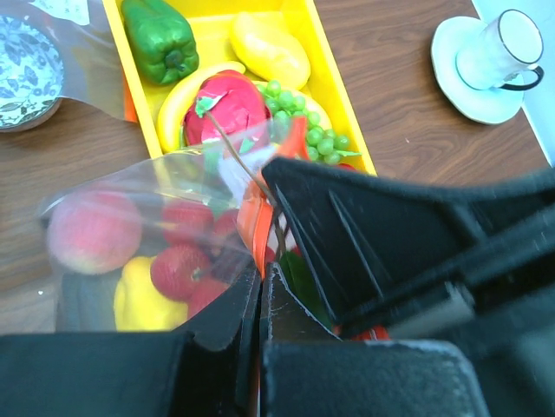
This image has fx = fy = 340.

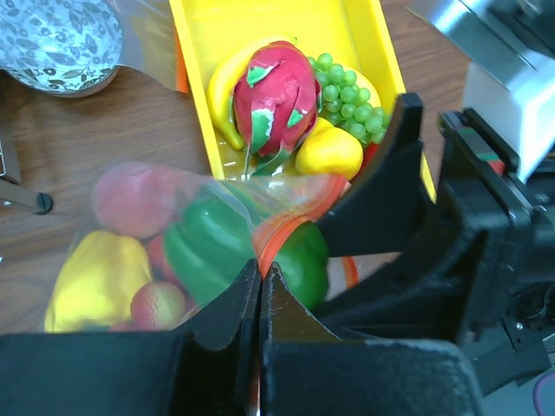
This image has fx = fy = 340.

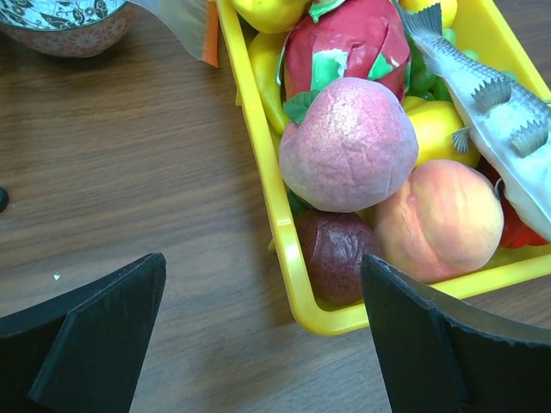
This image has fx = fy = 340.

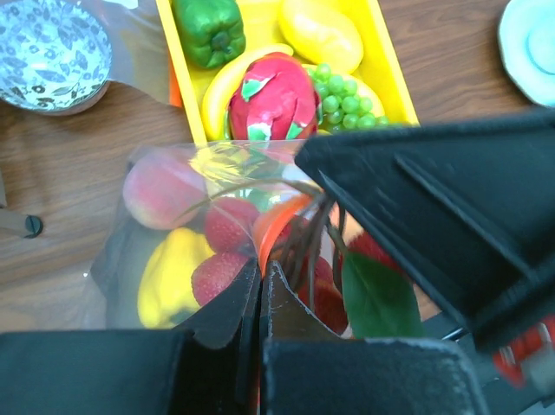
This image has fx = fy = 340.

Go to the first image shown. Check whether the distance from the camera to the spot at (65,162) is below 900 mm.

yes

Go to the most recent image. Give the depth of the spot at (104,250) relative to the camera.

Approximately 349 mm.

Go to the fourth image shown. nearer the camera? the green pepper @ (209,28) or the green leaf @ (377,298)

Closer: the green leaf

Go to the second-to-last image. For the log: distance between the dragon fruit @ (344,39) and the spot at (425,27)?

About 86 mm apart.

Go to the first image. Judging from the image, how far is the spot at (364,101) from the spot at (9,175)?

455 mm

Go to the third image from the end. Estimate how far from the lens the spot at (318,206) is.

Estimated at 196 mm.

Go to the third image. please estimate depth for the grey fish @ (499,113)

The depth is 190 mm.

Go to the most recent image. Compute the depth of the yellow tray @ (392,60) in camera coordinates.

The yellow tray @ (392,60) sits about 385 mm away.

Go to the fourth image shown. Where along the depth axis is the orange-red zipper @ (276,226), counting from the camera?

Maybe 149 mm.

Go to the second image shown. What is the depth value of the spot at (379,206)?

The camera is 196 mm from the spot at (379,206).

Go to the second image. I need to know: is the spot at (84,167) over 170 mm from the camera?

yes

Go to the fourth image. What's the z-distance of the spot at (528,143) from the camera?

Its depth is about 91 mm.

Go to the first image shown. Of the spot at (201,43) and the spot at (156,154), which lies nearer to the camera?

The spot at (156,154), by the look of it.

